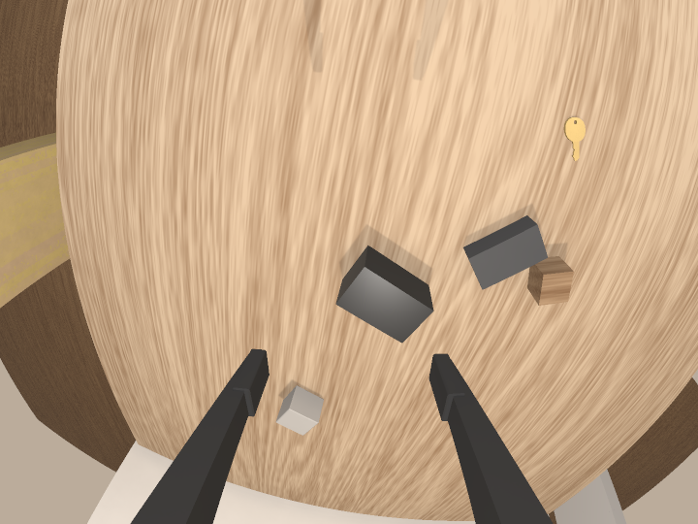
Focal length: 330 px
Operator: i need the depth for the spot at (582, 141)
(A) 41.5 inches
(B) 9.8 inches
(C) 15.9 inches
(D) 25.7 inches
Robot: B
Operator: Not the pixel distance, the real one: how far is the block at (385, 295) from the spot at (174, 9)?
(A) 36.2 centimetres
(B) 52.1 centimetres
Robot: A
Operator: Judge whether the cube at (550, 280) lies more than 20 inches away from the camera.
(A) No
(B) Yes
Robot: A
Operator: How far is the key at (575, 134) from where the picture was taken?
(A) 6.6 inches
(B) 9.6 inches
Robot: B
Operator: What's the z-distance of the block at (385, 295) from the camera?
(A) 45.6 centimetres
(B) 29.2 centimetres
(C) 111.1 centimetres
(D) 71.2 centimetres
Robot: B
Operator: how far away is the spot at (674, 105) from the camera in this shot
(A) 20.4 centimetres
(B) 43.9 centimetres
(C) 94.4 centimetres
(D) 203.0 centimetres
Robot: A
